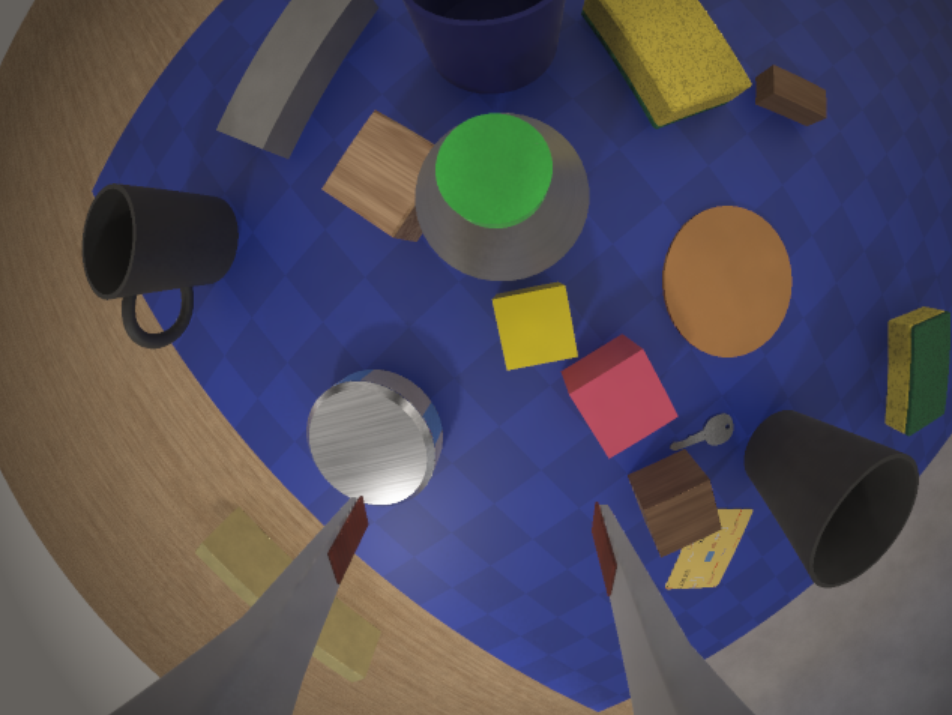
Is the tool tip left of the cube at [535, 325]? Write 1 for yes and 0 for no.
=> 1
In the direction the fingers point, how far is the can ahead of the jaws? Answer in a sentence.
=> To be level with the can, the gripper must still advance 114mm.
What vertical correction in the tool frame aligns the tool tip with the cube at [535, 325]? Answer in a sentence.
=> In the end effector frame, the vertical misalignment between the approach axis and the cube at [535, 325] is 33mm up.
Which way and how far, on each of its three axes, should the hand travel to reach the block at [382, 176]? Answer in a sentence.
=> My fingers reach the block at [382, 176] once I move 54mm left, 110mm up and 104mm forward.
